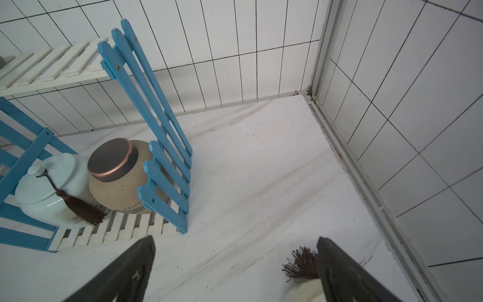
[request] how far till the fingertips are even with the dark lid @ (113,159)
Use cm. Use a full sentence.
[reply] To be level with the dark lid @ (113,159), the gripper must still advance 17.0cm.
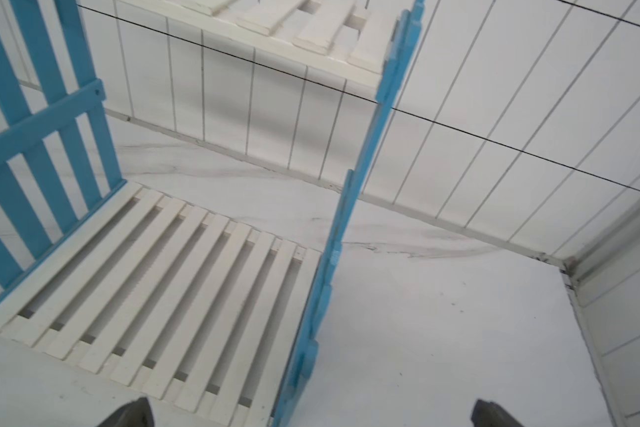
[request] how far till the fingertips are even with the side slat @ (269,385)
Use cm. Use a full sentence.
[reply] To be level with the side slat @ (269,385), the gripper must still advance 16.9cm.
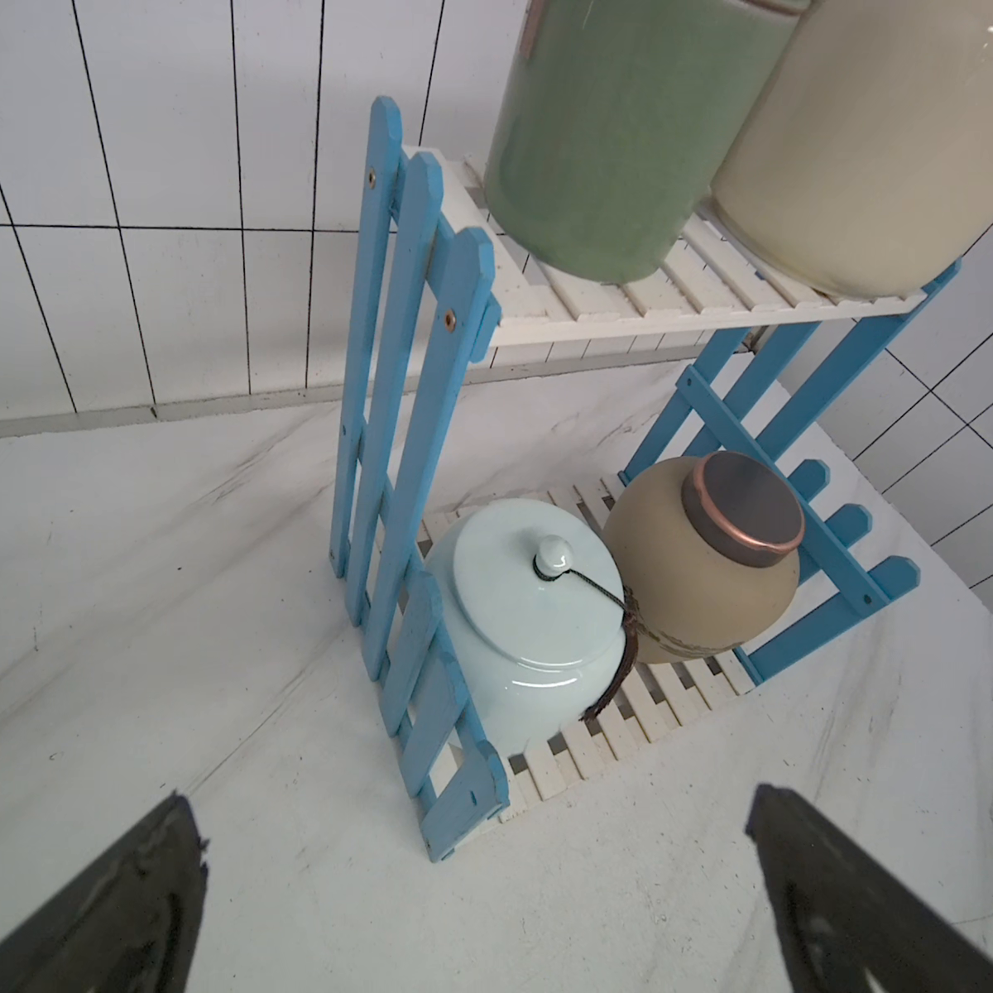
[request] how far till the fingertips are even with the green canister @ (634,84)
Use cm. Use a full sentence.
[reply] To be level with the green canister @ (634,84), the gripper must still advance 12.9cm.
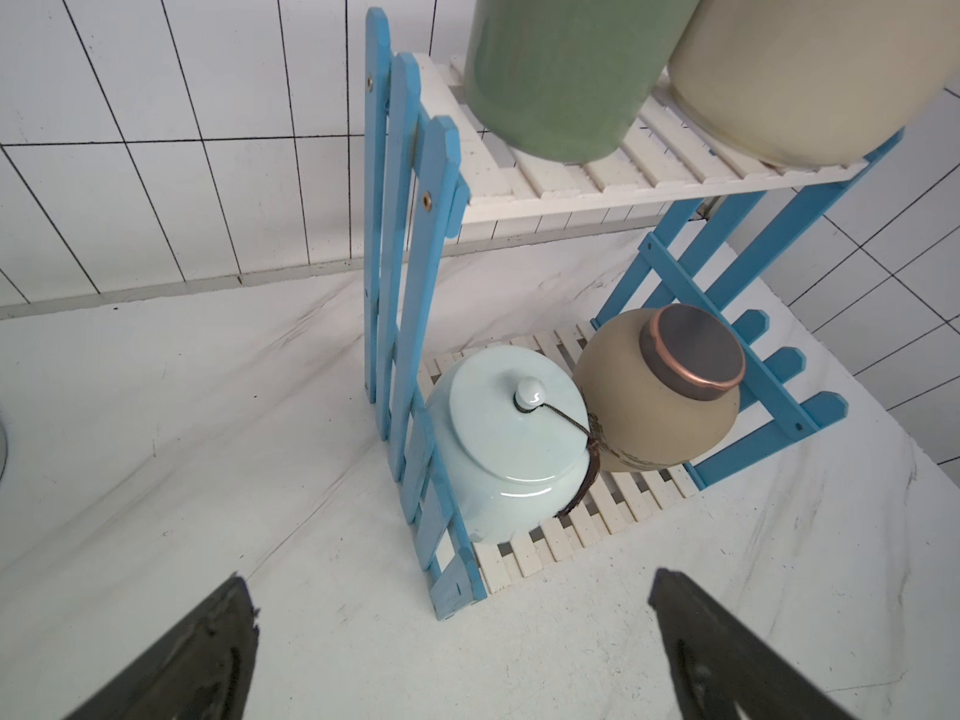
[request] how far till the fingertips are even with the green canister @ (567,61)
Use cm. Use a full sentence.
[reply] To be level with the green canister @ (567,61), the gripper must still advance 10.7cm.
